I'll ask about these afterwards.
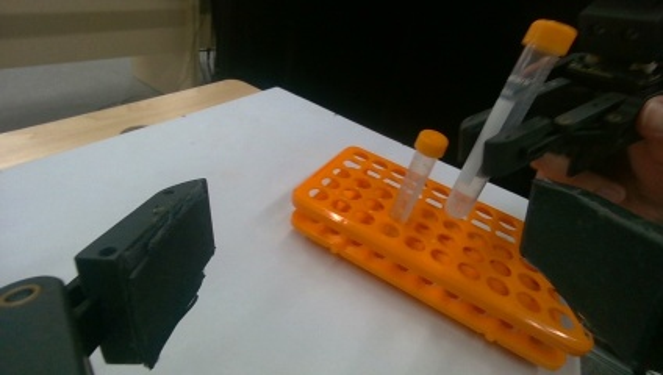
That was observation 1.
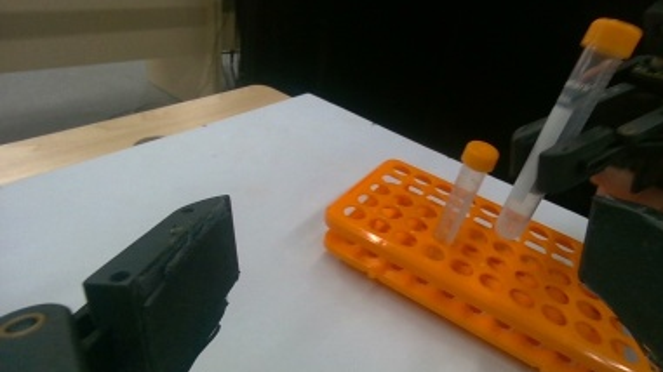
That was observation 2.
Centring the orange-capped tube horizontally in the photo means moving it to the left.
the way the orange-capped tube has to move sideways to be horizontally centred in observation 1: left.
